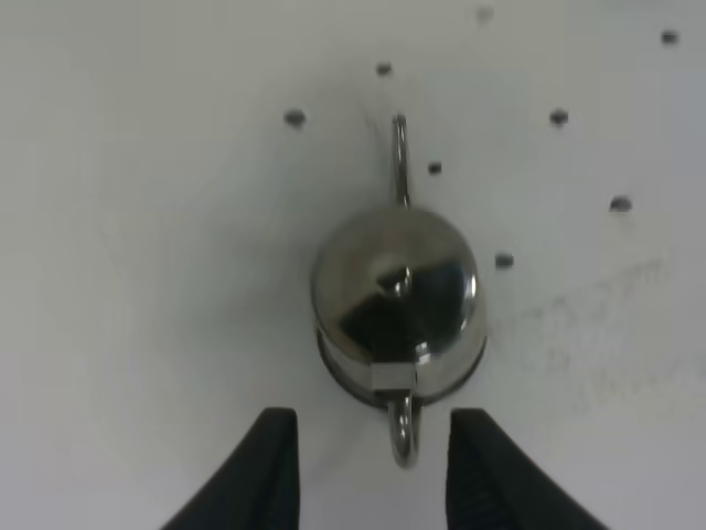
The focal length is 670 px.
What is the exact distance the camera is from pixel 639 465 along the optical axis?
1.033 ft

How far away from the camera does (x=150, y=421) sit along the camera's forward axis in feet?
1.160

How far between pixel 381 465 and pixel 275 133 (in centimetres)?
19.9

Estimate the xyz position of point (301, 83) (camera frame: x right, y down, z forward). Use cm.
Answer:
(-3.5, -11.3, 40.6)

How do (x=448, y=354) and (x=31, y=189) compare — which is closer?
(x=448, y=354)

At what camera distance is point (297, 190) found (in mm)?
383

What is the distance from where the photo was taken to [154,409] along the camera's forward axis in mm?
355

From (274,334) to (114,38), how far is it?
0.755ft

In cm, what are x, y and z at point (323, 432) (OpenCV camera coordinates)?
(-1.8, 8.2, 33.9)

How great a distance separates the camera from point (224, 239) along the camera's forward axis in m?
0.380

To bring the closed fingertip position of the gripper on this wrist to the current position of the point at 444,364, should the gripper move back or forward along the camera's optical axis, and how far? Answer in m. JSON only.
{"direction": "forward", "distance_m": 0.173}

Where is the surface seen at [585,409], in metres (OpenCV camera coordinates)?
(0.109, 0.067, 0.325)

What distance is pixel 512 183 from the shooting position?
1.198 feet

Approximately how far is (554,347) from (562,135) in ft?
0.388

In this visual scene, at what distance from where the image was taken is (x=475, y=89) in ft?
1.267

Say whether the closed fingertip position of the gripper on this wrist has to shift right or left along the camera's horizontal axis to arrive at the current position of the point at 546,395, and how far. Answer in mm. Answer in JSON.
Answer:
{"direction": "right", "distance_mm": 89}

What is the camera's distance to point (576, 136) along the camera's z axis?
368mm

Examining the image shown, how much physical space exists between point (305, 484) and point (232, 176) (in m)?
0.178

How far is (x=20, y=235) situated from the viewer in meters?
0.399

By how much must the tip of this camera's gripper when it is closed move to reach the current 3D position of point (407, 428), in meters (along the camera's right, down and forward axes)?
(0.020, 0.048, 0.204)

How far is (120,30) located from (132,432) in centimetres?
25.8

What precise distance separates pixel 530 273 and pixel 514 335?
34 millimetres

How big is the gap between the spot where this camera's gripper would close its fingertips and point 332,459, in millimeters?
222
